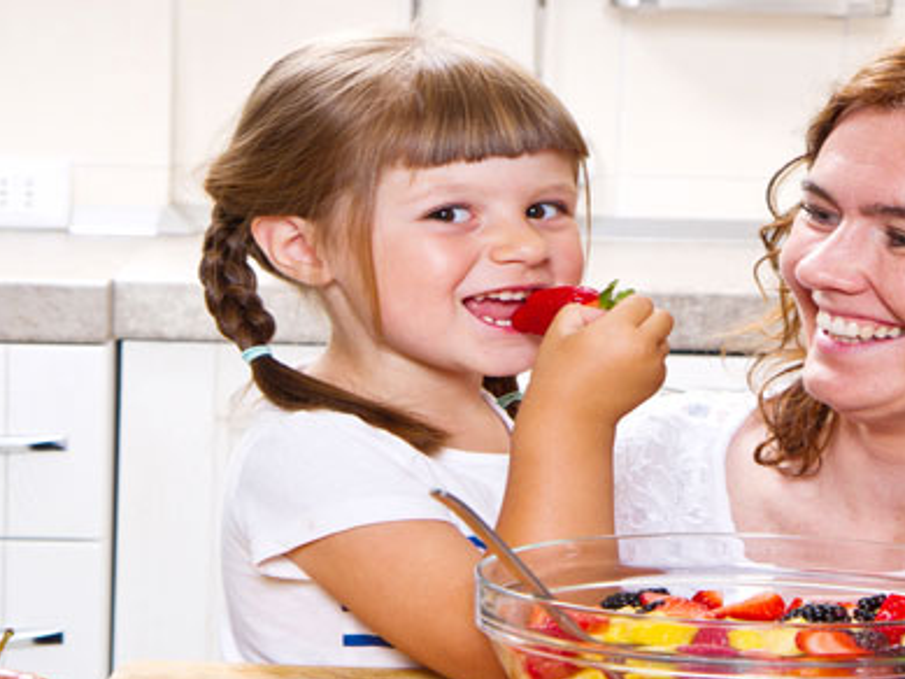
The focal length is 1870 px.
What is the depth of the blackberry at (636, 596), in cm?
111.1
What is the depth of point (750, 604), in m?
1.074
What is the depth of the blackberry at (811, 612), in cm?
105.6
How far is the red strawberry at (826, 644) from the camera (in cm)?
98.4
